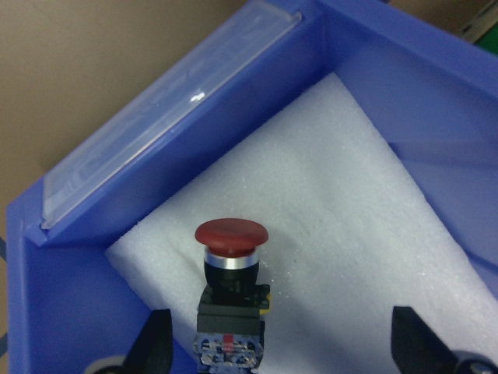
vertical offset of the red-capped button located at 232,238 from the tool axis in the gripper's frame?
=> up by 31 millimeters
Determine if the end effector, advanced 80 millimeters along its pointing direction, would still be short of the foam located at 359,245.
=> no
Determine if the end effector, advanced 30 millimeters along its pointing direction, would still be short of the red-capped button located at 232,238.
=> no
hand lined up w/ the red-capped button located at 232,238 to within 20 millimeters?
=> no
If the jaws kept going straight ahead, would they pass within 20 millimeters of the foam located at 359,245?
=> no
